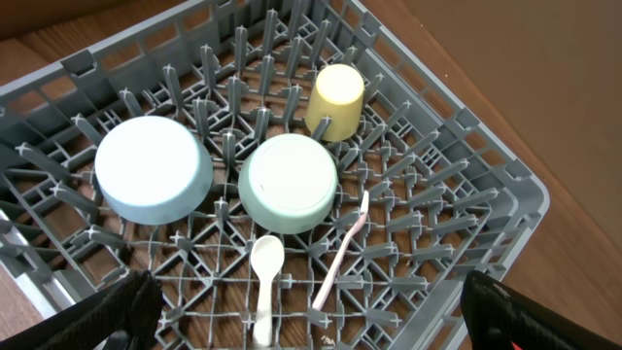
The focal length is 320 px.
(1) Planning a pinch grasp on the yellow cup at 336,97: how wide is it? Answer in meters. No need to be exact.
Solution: 0.07 meters.
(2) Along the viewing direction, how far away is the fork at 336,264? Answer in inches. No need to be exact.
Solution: 15 inches.
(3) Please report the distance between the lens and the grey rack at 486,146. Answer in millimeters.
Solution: 429 millimeters.
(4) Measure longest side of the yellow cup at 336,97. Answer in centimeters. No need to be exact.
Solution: 10 centimeters.
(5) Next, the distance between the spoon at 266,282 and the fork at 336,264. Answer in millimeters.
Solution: 84 millimeters.
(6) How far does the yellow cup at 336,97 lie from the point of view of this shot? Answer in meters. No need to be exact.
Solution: 0.37 meters.
